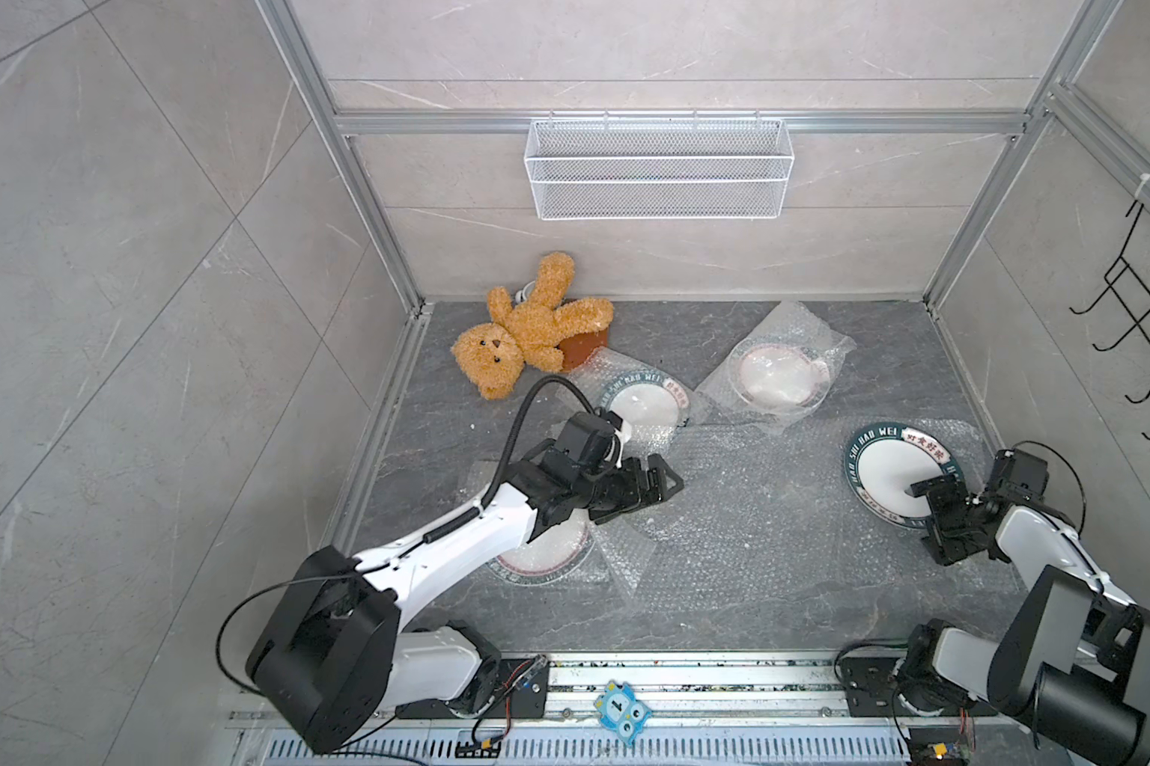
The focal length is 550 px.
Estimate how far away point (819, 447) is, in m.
0.972
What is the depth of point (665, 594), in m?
0.831
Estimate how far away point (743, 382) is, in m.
1.065
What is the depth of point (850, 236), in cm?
114.0
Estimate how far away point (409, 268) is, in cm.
119.8
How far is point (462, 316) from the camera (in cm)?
121.3
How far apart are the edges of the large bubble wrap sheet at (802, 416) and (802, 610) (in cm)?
33.3
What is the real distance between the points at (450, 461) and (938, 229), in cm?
106.3
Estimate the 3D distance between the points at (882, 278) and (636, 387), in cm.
62.7
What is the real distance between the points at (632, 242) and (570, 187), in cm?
20.1
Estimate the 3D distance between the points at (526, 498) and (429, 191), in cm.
72.3
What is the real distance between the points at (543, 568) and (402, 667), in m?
0.333
